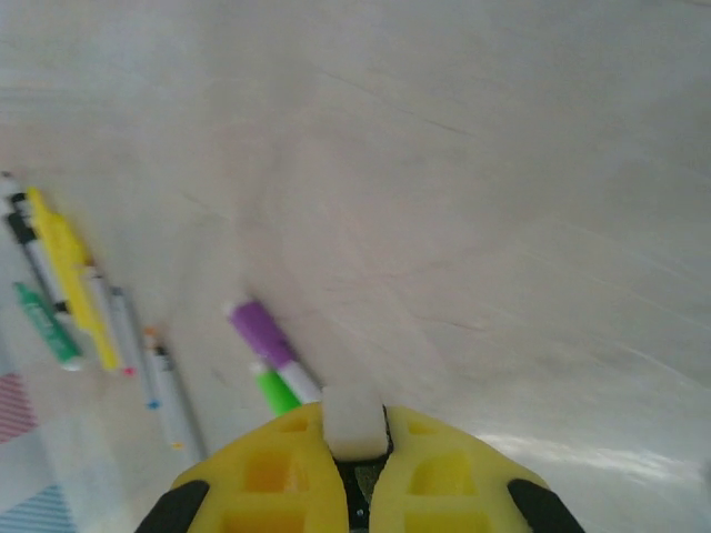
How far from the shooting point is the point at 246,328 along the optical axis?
0.199 m

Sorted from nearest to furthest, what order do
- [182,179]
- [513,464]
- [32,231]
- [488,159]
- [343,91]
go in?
[513,464] < [488,159] < [343,91] < [182,179] < [32,231]

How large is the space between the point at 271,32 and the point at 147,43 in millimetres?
86

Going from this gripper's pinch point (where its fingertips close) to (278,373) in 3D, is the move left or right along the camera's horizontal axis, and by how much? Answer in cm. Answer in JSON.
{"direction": "left", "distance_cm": 3.5}

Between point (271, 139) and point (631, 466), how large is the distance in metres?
0.163

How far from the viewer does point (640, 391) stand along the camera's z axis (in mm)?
116

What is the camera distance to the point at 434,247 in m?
0.142

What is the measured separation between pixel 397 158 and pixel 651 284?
8.0cm

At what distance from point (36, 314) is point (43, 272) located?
84 millimetres

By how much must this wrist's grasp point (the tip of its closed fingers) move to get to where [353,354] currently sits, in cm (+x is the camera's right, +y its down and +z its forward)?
(0.0, 0.0, 8.5)

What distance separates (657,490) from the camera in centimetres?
12.0

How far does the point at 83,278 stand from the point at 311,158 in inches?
9.27

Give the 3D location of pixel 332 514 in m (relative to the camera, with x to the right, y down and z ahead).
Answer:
(-0.002, 0.031, 0.055)

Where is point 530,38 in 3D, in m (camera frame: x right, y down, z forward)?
(0.046, -0.058, 0.110)

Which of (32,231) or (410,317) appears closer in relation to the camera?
(410,317)

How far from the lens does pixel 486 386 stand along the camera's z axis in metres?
0.144

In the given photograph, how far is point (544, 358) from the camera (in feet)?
0.424

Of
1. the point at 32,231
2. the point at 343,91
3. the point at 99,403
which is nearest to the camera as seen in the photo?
the point at 343,91

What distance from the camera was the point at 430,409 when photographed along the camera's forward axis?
0.528ft

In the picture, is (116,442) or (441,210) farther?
(116,442)

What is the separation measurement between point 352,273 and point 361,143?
48mm

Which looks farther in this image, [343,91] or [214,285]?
[214,285]

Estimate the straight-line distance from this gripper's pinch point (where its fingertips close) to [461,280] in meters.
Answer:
0.066

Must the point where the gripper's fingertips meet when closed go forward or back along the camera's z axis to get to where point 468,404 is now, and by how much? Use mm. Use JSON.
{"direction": "forward", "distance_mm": 57}

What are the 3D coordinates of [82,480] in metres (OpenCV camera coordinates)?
(-0.316, 0.251, 0.510)

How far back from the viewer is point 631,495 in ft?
0.408

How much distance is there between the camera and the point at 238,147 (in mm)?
188
